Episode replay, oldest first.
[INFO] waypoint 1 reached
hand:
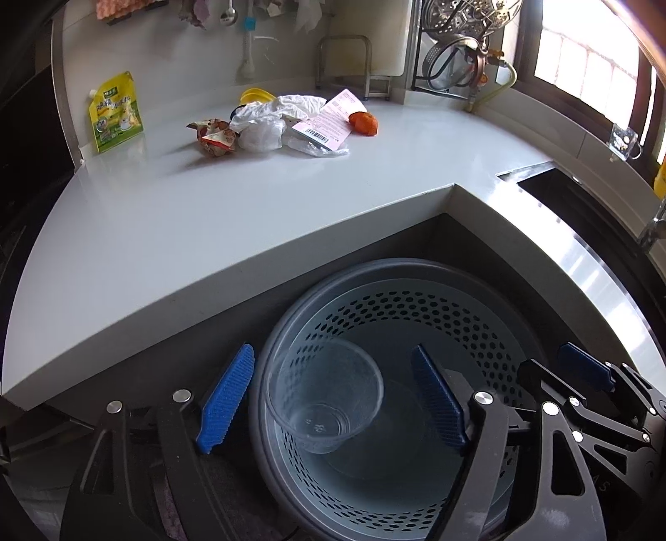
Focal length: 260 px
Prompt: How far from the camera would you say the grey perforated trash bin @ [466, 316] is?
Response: ~0.255 m

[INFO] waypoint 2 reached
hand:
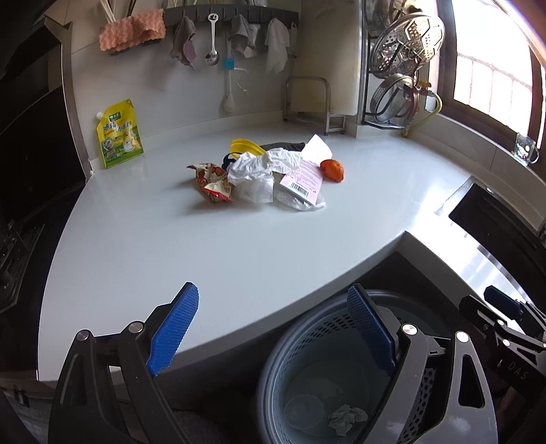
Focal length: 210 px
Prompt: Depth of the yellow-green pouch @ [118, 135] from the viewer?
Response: ~0.422 m

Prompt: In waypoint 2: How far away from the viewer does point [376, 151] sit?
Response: ~0.461 m

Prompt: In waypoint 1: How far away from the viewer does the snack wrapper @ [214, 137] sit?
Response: ~0.220 m

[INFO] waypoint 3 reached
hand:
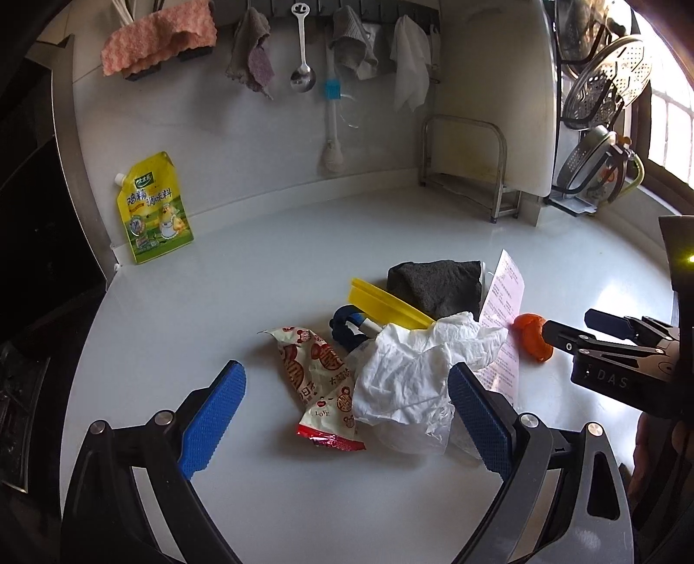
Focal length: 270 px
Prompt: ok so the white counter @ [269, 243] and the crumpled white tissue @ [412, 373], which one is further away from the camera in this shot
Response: the white counter

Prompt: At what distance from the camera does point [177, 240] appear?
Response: ~0.393 m

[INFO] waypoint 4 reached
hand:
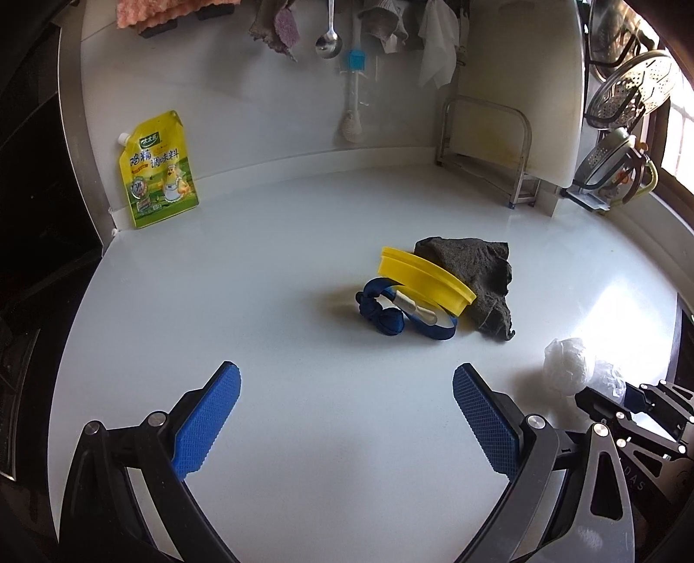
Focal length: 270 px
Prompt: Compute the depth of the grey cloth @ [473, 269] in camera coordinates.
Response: ~0.224 m

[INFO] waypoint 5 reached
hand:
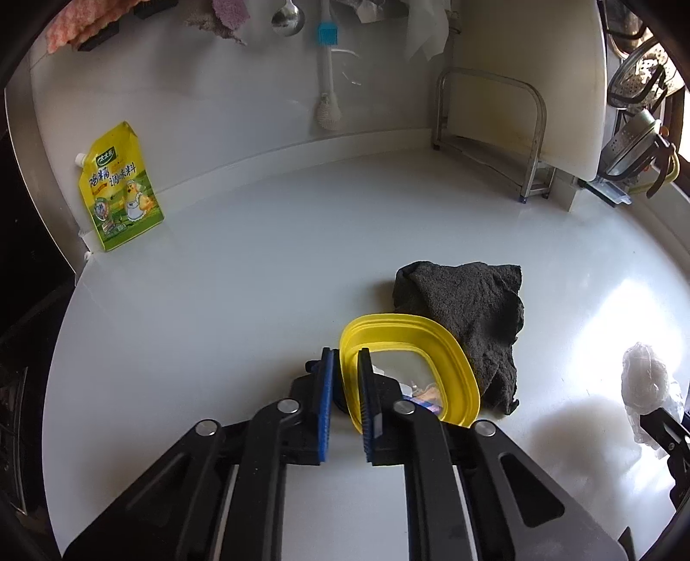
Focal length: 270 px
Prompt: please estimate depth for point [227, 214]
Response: ~0.310 m

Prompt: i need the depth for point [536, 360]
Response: ~0.152 m

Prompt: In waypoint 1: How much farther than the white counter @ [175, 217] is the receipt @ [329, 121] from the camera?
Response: ~0.108 m

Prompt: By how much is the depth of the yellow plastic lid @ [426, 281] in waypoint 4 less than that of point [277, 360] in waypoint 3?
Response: 0.057 m

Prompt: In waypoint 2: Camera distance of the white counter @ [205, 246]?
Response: ~0.218 m

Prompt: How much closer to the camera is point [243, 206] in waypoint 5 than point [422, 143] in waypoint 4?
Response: 0.165 m

